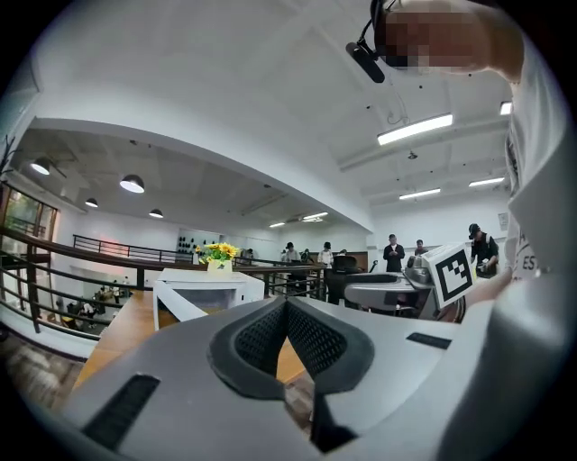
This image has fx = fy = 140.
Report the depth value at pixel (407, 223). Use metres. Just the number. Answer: 3.988
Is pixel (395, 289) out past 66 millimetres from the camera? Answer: yes
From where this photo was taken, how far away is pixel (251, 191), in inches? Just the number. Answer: 161.6
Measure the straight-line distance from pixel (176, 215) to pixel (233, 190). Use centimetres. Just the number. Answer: 237.4
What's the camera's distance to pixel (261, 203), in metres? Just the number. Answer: 4.807
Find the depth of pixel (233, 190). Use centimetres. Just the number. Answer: 404.3
